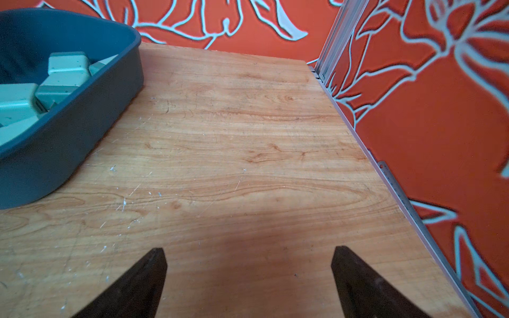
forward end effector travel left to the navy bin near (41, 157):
58mm
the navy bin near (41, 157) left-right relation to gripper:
left
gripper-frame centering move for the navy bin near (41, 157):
left by 161mm, up by 25mm
